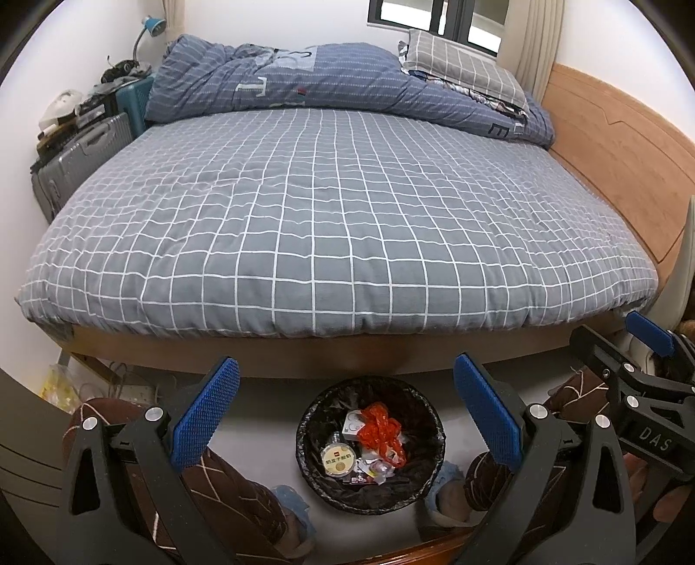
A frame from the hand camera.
Q: What's the depth to the spot at pixel (323, 113) in centimeters?
A: 87.4 cm.
Q: What's the depth to the spot at pixel (501, 132) in centimeters?
A: 95.8 cm.
Q: What's the depth to the spot at pixel (374, 165) in centimeters?
A: 54.8 cm.
Q: What's the depth to the spot at pixel (409, 179) in centimeters?
A: 51.8 cm.
Q: What's the depth to the spot at pixel (398, 257) in centimeters?
A: 35.1 cm.
Q: What's the depth to the spot at pixel (386, 298) in centimeters?
A: 33.0 cm.
Q: How far apart are the spot at pixel (374, 165) and the spot at pixel (501, 132) in real space, point to point in centimeters?
A: 91.6 cm.
